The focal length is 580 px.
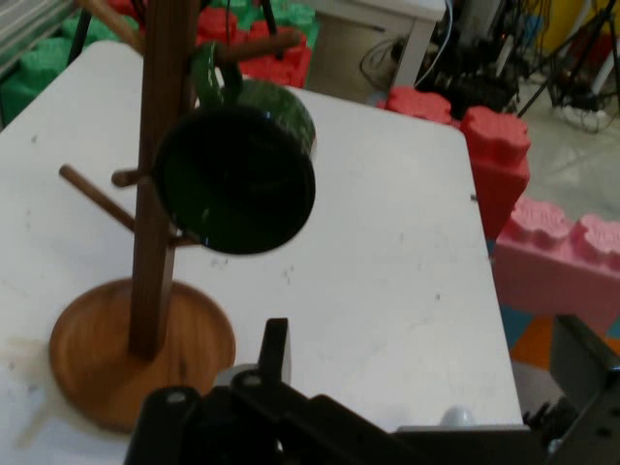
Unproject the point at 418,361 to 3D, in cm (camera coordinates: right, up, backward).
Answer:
(10.1, -12.2, -55.2)

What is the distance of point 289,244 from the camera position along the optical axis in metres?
0.643

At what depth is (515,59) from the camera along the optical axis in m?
2.320

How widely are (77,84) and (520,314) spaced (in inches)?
39.36

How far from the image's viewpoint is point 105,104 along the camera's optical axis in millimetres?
785

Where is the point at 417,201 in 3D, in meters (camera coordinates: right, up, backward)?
(0.138, 0.040, -0.760)

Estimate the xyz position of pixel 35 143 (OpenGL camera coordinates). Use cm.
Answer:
(-32.0, 10.3, -68.7)

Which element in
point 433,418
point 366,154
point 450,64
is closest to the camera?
point 433,418

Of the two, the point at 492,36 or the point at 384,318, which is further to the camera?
the point at 492,36

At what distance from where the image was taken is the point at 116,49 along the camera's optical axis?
90.5 centimetres

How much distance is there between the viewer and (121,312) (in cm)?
50.8

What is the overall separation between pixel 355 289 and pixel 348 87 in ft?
6.184

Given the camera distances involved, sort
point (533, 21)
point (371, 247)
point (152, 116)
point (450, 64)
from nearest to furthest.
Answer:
point (152, 116) < point (371, 247) < point (450, 64) < point (533, 21)

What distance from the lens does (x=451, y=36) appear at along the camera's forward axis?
7.443ft

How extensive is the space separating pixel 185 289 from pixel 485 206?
2.430 feet

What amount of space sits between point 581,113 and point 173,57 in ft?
8.746

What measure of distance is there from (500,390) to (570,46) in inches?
108.03

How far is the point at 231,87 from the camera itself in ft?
1.057

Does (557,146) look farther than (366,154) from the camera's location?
Yes

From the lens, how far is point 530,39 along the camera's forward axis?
261.2cm

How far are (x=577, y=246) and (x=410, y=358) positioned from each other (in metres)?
0.782

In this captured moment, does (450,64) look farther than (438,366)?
Yes

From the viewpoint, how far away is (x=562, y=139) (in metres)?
2.401
